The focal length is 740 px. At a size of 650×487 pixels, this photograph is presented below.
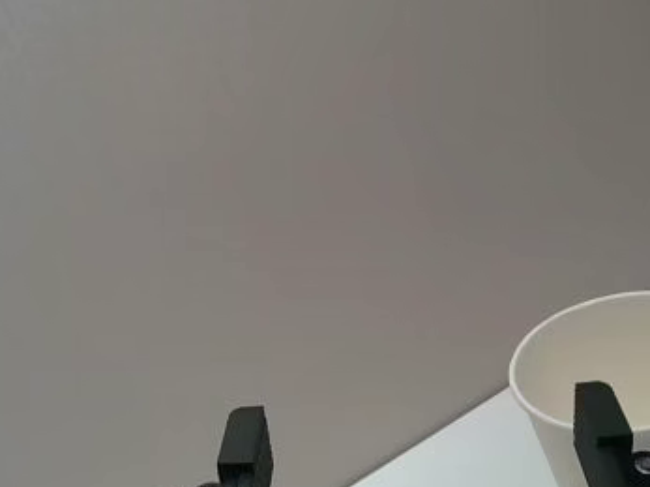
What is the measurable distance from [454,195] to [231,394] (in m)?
0.165

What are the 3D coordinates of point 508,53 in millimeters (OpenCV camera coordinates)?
(108, -112, 419)

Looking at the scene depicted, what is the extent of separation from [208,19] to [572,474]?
25.4 cm

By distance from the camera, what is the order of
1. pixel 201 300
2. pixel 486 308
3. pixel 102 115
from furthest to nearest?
pixel 486 308 > pixel 201 300 > pixel 102 115

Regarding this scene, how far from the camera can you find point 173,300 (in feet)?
1.233

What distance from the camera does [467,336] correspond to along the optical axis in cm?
45.1

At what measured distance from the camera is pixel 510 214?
0.445 m

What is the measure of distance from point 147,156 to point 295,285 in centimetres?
10.3

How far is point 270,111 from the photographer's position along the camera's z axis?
373 millimetres

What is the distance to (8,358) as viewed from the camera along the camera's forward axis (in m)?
0.352

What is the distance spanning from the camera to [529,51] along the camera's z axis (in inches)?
16.69

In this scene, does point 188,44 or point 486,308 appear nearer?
point 188,44

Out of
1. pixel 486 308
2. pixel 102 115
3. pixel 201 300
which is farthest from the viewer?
pixel 486 308

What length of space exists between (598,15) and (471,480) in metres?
0.287

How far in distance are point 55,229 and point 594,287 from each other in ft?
1.099

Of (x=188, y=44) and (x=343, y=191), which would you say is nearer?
(x=188, y=44)

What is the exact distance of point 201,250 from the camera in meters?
0.376

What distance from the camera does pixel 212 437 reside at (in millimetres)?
400

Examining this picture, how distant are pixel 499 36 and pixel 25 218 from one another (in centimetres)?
26.9

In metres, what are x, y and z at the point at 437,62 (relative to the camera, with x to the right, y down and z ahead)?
(0.063, -0.101, 0.403)

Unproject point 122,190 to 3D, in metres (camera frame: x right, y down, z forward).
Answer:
(-0.094, -0.026, 0.355)

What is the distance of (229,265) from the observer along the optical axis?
38.3 centimetres
